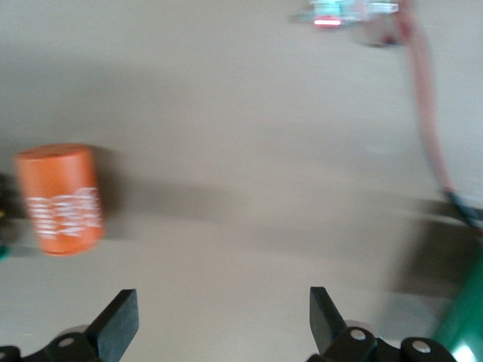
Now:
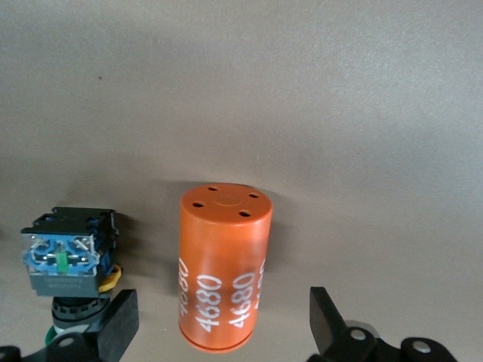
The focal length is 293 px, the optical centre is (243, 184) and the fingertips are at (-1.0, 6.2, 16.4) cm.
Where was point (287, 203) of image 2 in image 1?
[106, 152]
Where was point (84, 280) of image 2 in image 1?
out of view
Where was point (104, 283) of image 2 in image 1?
out of view
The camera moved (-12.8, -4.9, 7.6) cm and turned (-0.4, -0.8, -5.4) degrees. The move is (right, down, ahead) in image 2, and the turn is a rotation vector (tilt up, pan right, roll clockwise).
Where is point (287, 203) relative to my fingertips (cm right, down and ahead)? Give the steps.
Match in image 1: (106, 152)
Lens distortion: small
Without the rotation = (106, 152) rotated by (0.4, 0.8, 5.4) degrees = (115, 138)
Disparity in x = 115 - 287 = -172 px
Pixels from centre = 115 - 243 = -128 px
Depth = (focal length * move right - pixels from centre * move ahead) / disparity = (293 * (-12.8) - (-128) * 7.6) / (-172) = (-3750.4 - (-972.8)) / (-172) = -2777.6 / (-172) = 16.1 cm
Right of the camera = (x - centre x) * depth / focal length = (287 - 243) * 16.1 / 293 = 2.4 cm
Down from the camera = (y - centre y) * depth / focal length = (203 - 184) * 16.1 / 293 = 1.0 cm
Offset = (right, down, depth) - fingertips = (2.4, 1.0, 16.1) - (-1.0, 6.2, 16.4) = (3.4, -5.2, -0.3) cm
Would closing now pinch that exact spot? no
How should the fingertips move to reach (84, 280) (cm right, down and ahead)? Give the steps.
Match in image 1: out of view, so can't triangulate
Estimated depth ≈ 15.1 cm
Right of the camera = (x - centre x) * depth / focal length = (84 - 243) * 15.1 / 293 = -8.2 cm
Down from the camera = (y - centre y) * depth / focal length = (280 - 184) * 15.1 / 293 = 4.9 cm
Offset = (right, down, depth) - fingertips = (-8.2, 4.9, 15.1) - (-1.0, 6.2, 16.4) = (-7.2, -1.3, -1.3) cm
Would closing now pinch that exact spot? no
